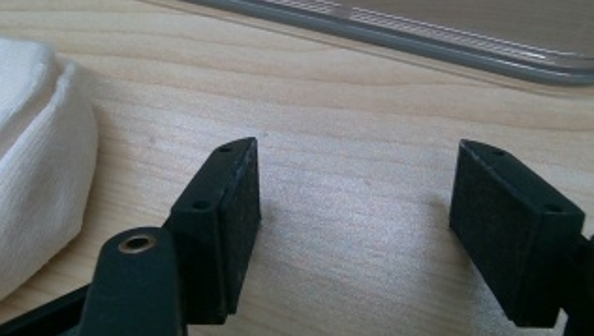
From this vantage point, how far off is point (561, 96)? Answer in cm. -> 12.2 cm
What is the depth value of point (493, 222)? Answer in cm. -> 7.7 cm
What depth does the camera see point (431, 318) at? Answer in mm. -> 95 mm
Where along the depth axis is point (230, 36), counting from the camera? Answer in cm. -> 14.1 cm
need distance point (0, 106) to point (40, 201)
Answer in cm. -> 4.4 cm
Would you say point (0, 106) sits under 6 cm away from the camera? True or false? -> false
